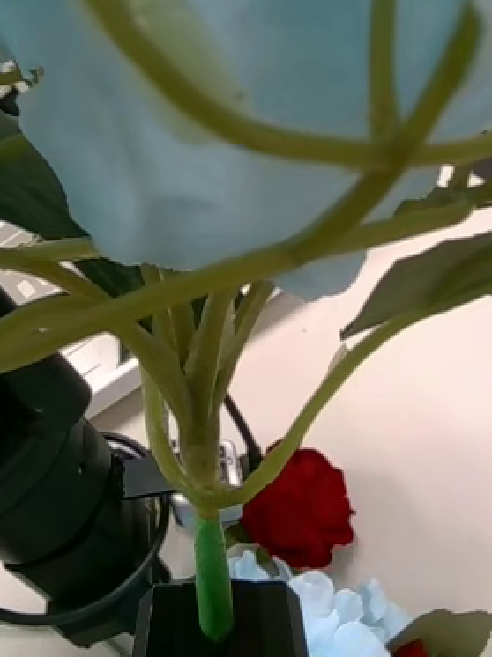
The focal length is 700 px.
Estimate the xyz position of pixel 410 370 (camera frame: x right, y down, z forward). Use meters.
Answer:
(0.123, 0.031, 0.534)

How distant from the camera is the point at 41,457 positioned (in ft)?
1.088

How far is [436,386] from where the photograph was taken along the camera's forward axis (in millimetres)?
515

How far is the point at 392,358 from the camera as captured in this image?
0.549m

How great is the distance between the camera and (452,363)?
20.54 inches

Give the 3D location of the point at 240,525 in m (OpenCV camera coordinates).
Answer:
(-0.004, 0.124, 0.454)

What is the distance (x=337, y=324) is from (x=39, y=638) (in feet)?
1.089

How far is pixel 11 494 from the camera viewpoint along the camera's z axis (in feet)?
1.078

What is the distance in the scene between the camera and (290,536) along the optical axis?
43.3 cm

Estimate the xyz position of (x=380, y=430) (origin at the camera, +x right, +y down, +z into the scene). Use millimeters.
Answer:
(95, 72, 511)

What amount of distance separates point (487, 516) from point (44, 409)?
10.80 inches

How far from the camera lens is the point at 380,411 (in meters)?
0.522

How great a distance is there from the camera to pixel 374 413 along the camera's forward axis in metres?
0.522

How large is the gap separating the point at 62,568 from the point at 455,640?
0.652ft

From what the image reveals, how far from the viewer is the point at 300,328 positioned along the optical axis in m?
0.614
